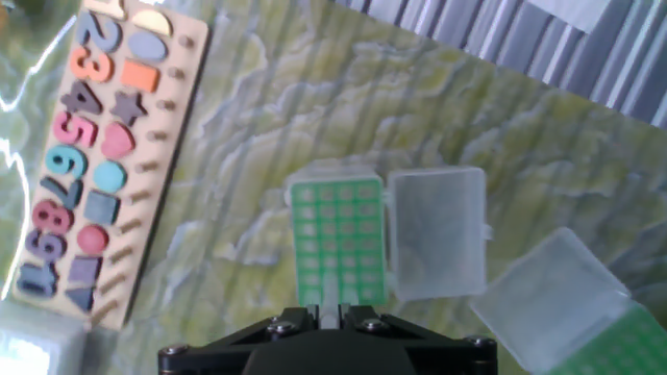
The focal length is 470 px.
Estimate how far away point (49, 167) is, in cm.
56.0
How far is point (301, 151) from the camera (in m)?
0.566
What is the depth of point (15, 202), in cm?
58.3
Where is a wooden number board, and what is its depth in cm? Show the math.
Pixel: (140, 43)
Endpoints: (45, 145), (165, 176)
Span in the image = √((165 − 45)² + (176 − 145)²) = 124 px
Physical span ≈ 14.5 cm
Distance = focal length × physical span / span in the image = 470 × 14.5 / 124 = 55.0 cm
